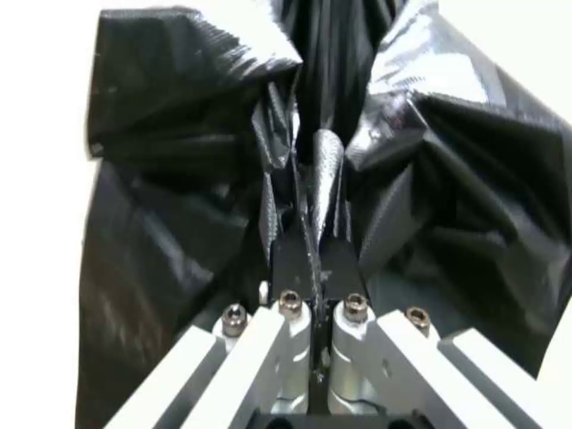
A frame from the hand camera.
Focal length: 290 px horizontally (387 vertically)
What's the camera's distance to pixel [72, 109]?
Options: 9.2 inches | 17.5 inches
9.2 inches

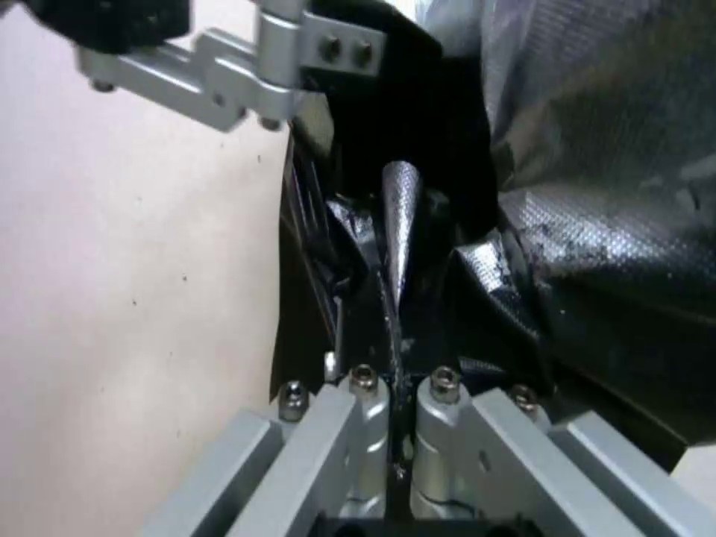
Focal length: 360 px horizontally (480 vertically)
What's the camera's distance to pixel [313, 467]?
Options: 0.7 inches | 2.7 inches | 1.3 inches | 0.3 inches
2.7 inches

